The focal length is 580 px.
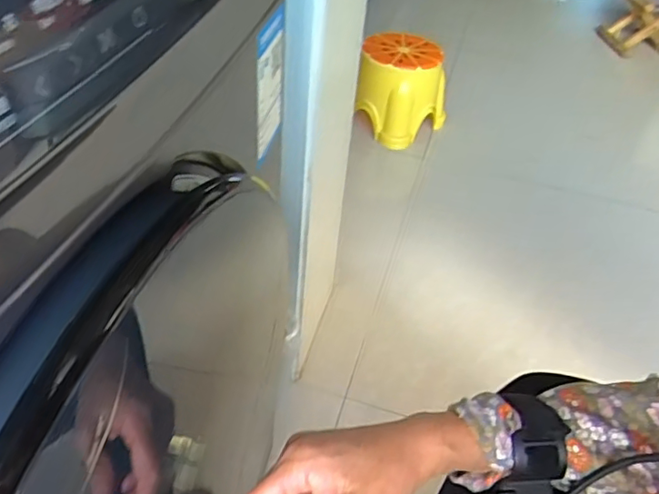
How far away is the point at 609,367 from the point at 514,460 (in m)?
1.235

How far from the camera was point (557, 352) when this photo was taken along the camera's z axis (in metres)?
1.442

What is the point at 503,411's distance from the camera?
0.365 meters

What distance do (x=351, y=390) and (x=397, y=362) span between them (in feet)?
0.363

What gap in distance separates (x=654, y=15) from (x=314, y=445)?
8.407 feet

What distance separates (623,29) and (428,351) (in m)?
2.002

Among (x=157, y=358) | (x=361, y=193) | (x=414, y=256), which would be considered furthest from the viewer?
(x=361, y=193)

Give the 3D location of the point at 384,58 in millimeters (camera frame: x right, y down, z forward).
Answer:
(154, -526, 1613)

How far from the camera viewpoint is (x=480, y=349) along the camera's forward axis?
113.1 centimetres

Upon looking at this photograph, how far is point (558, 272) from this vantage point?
151.7cm

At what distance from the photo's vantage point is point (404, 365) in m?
1.075

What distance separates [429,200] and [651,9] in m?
1.277

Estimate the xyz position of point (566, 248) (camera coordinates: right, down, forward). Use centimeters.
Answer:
(61.6, 0.3, 152.3)

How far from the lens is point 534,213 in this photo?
1518 millimetres

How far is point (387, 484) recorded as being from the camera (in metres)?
0.331

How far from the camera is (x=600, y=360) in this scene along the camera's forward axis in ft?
4.761

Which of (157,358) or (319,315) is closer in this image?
(157,358)

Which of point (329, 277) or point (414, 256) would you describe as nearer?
point (329, 277)

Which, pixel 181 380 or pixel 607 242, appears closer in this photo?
pixel 181 380

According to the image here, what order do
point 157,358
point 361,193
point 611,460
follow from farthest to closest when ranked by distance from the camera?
point 361,193
point 157,358
point 611,460

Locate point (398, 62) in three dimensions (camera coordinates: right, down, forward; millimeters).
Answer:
(192, -518, 1620)

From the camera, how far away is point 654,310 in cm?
149.9

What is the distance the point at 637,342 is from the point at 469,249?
47.1 centimetres
